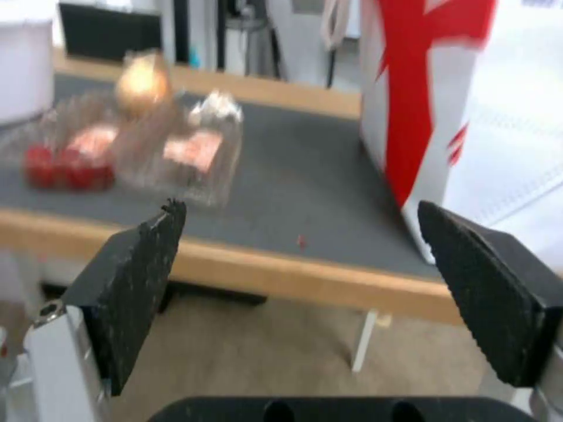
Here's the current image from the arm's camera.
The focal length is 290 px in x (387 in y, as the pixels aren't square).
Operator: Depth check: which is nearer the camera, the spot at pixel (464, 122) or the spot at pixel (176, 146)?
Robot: The spot at pixel (464, 122).
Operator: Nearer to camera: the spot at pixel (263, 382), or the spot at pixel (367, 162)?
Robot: The spot at pixel (367, 162).
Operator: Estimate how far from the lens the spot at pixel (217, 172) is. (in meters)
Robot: ~0.334 metres.
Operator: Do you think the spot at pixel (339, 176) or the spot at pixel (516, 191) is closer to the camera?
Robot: The spot at pixel (516, 191).
